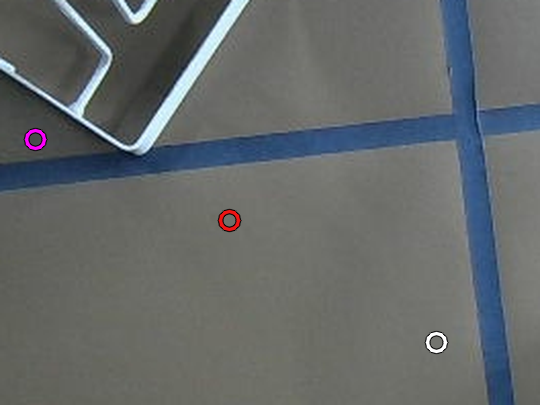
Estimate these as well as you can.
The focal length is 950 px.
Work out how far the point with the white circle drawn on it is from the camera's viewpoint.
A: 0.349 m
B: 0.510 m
A
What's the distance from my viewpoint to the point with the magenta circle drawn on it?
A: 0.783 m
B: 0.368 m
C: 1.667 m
B
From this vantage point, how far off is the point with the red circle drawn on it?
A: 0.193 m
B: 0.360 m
B
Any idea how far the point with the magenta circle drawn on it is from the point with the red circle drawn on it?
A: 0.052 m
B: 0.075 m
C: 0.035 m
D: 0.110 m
B
